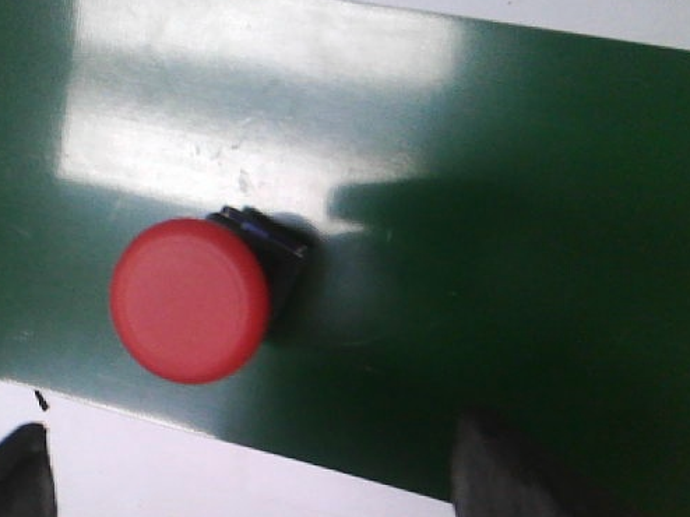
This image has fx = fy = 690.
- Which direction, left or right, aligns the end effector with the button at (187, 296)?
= left
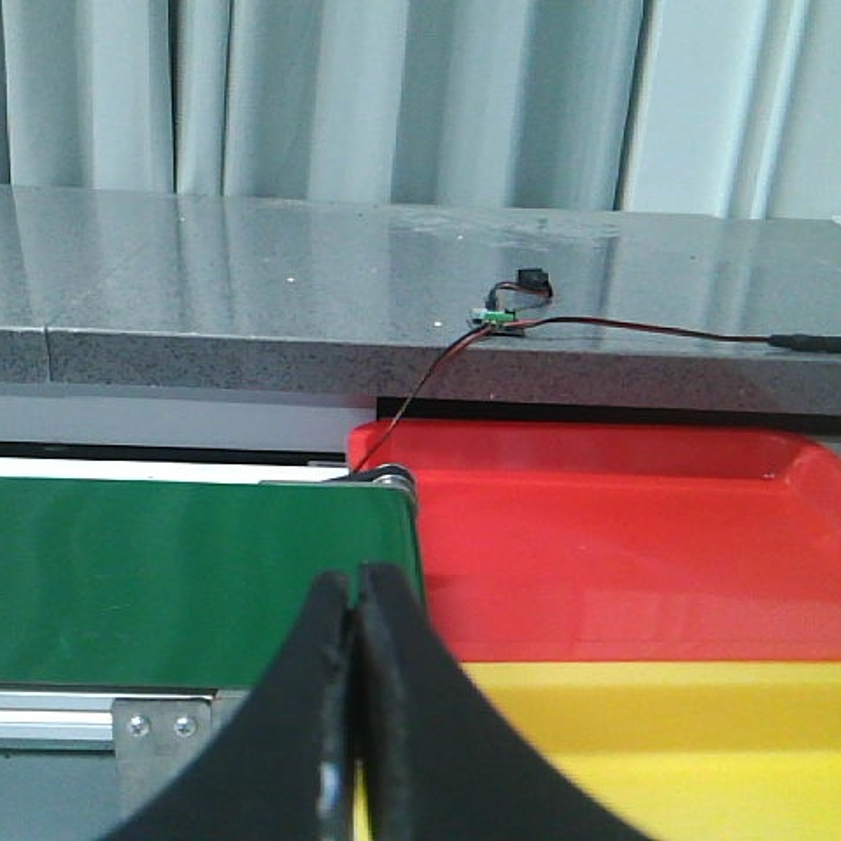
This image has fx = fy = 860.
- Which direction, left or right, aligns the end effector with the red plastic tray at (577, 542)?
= right
